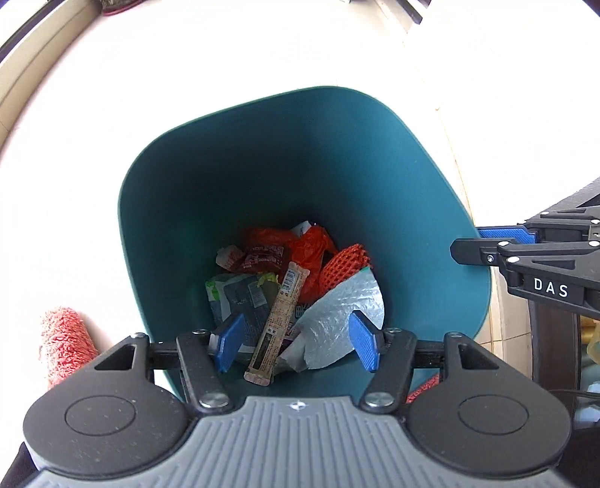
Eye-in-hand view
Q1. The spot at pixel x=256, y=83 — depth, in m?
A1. Around 0.616 m.

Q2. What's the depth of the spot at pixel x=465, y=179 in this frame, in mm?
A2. Around 601 mm.

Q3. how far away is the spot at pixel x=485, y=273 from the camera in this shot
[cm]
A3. Around 19.5 cm.

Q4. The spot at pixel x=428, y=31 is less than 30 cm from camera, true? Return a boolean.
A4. False

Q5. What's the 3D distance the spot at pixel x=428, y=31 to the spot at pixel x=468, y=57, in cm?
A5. Around 26.1 cm.

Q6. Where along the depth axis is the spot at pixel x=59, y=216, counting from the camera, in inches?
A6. Around 17.6 in.

